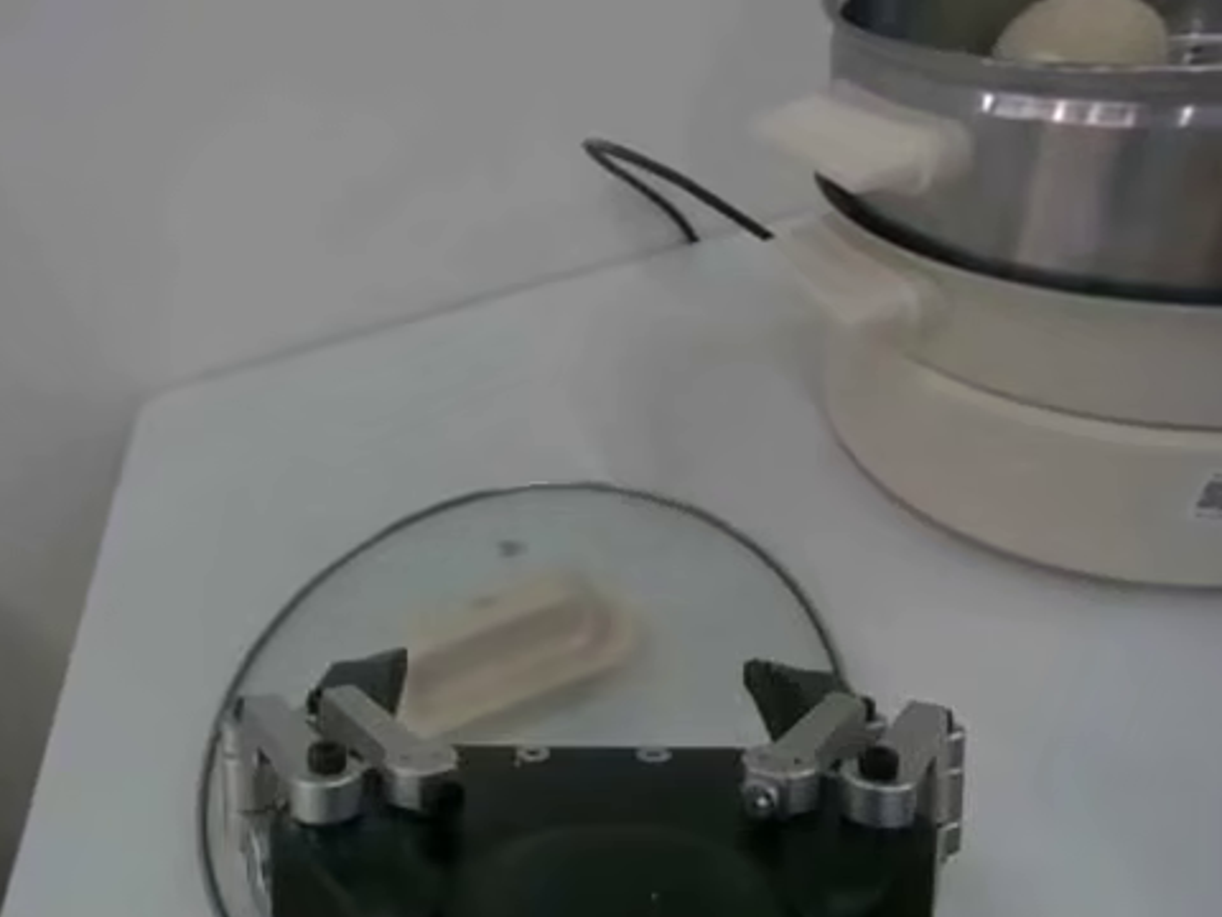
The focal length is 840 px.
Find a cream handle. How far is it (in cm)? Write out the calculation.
Pixel: (518, 640)
Edge pixels: (489, 595), (531, 702)
Apparent span = sqrt((531 - 489)^2 + (702 - 595)^2) = 115 px
Physical span ≈ 4.7 cm
Depth = focal length * physical span / apparent span = 840 * 4.7 / 115 = 34.3 cm
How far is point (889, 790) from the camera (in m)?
0.146
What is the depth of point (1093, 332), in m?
0.294
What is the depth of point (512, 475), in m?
0.493
